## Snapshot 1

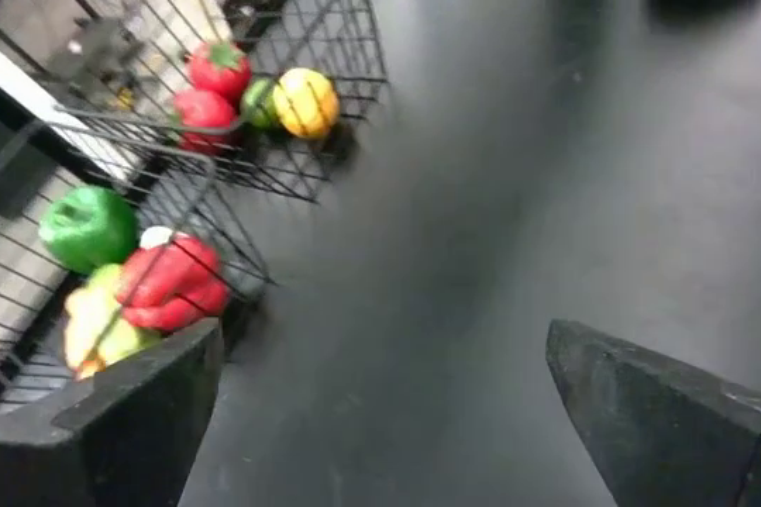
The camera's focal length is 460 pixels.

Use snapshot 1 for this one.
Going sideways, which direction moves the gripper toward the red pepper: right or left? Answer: left
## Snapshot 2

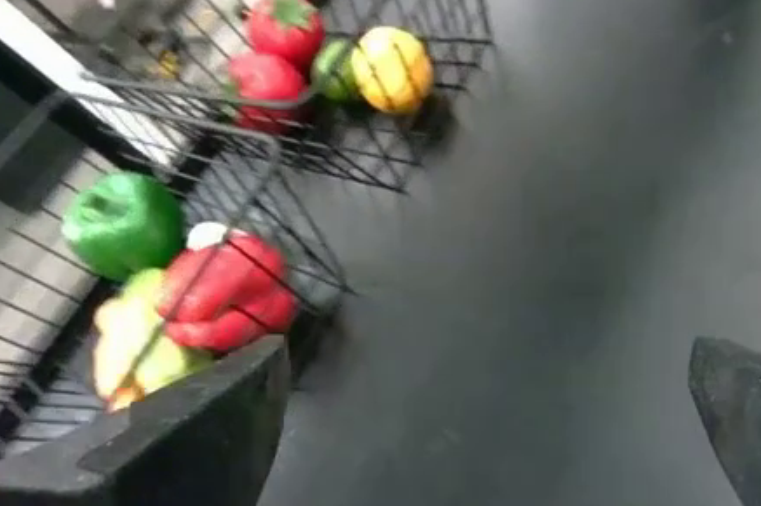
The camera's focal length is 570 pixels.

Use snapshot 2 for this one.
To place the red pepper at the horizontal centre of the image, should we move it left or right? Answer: right
